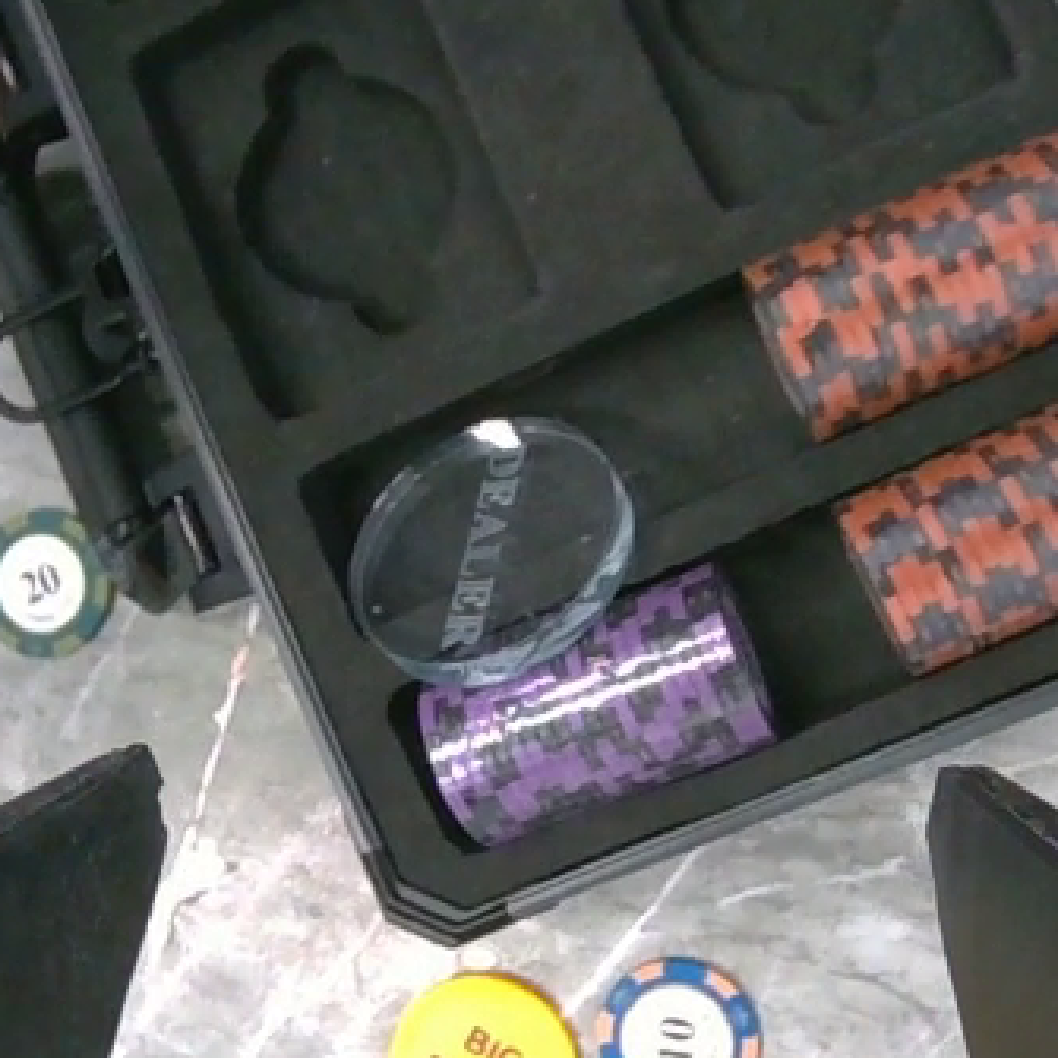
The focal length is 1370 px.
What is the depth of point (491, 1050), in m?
0.348
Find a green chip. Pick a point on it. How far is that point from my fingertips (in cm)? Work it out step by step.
Where the fingertips would meet: pixel (536, 791), depth: about 14.9 cm
Green chip: pixel (48, 592), depth: about 36.9 cm
Forward = object depth - fingertip depth = 36.9 - 14.9 = 22.0 cm
Right of the fingertips: about -14.0 cm
Down from the fingertips: about -2.6 cm
Distance = sqrt(forward^2 + right^2 + down^2) = sqrt(22.0^2 + (-14.0)^2 + (-2.6)^2) = 26.2 cm
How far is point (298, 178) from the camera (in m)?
0.319
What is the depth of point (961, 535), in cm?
26.2
